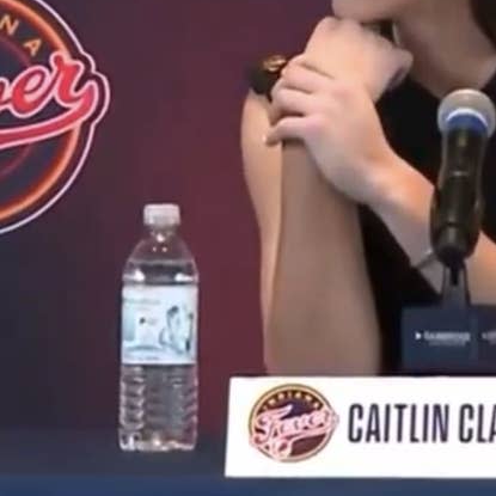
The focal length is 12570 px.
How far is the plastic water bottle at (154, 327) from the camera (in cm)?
1071.9
